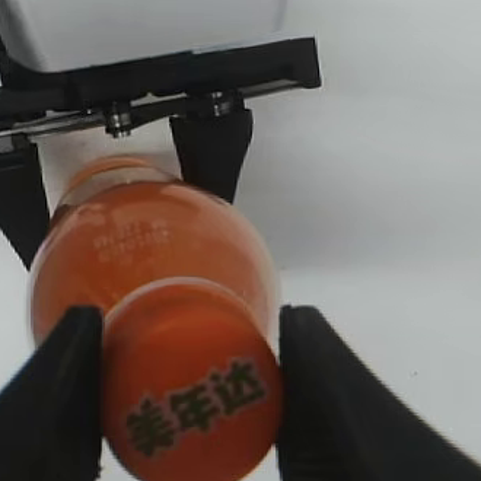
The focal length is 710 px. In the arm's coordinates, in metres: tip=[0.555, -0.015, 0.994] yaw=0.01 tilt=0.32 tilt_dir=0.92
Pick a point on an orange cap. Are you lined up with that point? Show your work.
Orange cap: at (188, 400)
Going straight down, the gripper lands at: (193, 364)
Offset right in the image: about -0.003 m
Offset up in the image: about 0.000 m
Image right, in the arm's axes = (cos(yaw), sin(yaw)) = (cos(0.01), sin(0.01)) = (1.000, 0.010)
Image up, in the arm's axes = (-sin(yaw), cos(yaw)) = (-0.010, 1.000)
Move = offset right * image right + offset up * image up = -0.003 * (1.000, 0.010) + 0.000 * (-0.010, 1.000) = (-0.003, 0.000) m
New position = tip + move = (0.555, -0.015) + (-0.003, 0.000) = (0.552, -0.015) m
Distance to move = sqrt((-0.003)^2 + 0.000^2) = 0.003 m
Lined up (within 0.02 m)? 0.003 < 0.02, so yes
